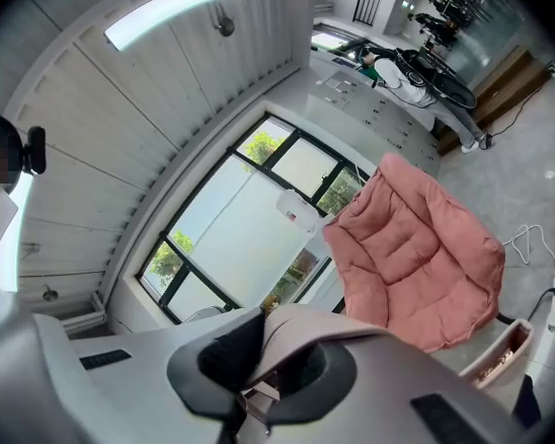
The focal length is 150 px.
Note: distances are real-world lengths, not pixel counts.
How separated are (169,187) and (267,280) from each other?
193.4 cm

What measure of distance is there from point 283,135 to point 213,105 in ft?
3.92

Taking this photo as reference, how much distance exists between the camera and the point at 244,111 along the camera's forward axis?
83.73 inches

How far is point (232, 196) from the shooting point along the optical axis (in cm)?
221.8

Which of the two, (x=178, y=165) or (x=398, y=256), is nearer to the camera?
(x=398, y=256)

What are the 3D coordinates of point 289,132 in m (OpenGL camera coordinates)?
(0.212, 1.533, -2.442)

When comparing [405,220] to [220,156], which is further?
[220,156]

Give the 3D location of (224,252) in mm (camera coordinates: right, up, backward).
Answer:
(-758, -438, -2071)

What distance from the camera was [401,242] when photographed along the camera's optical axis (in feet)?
2.31

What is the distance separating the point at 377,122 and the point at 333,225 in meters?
1.62

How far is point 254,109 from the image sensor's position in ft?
7.20

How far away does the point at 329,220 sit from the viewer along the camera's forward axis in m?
1.47

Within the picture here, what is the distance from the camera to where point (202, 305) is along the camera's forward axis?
6.280 feet

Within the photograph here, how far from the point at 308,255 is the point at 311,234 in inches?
26.35

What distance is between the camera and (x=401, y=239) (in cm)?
70.1

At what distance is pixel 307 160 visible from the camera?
2.30 metres

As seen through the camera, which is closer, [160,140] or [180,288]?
[160,140]

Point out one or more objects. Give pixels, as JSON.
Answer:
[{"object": "chair", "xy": [415, 245]}]
